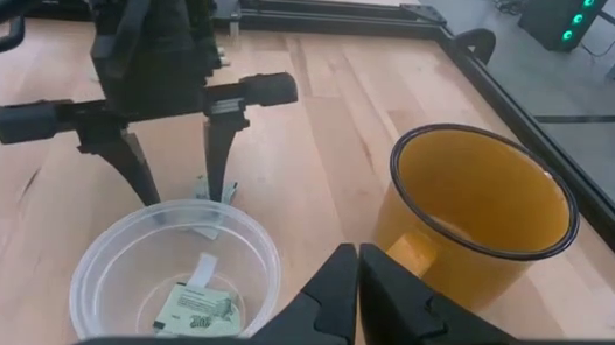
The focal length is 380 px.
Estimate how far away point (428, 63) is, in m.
0.538
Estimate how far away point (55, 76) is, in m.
0.390
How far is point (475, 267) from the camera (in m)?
0.200
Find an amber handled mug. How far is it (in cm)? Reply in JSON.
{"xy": [479, 212], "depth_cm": 28.6}
